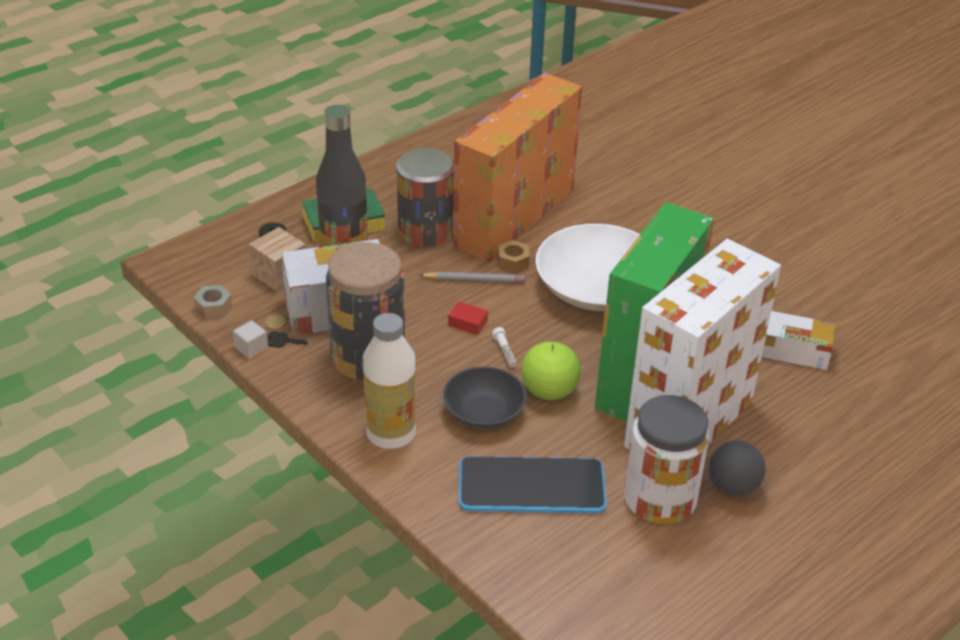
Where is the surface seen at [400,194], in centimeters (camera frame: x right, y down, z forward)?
(-10.1, -15.9, 171.4)

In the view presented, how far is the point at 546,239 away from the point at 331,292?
0.34 meters

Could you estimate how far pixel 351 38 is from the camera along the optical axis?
11.599 feet

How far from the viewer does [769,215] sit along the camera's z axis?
182.4 cm

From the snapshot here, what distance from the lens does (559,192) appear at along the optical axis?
182.4 cm

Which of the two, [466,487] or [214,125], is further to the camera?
[214,125]

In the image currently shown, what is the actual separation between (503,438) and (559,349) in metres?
0.12

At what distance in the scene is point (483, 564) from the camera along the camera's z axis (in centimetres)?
136.0

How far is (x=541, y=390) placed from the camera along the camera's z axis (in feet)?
4.96

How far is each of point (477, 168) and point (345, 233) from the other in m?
0.18

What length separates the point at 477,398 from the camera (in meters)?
1.54

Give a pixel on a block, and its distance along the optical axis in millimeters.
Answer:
[468,318], 1622 millimeters

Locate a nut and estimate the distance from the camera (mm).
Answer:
(513, 257), 1708 mm

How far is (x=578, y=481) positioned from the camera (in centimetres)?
143.8

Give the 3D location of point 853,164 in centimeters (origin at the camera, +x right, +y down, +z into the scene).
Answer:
(53.0, -22.1, 192.2)

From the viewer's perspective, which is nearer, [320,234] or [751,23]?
[320,234]

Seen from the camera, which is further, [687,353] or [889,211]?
[889,211]

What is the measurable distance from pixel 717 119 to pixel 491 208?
1.632 feet

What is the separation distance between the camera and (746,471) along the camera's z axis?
4.589ft
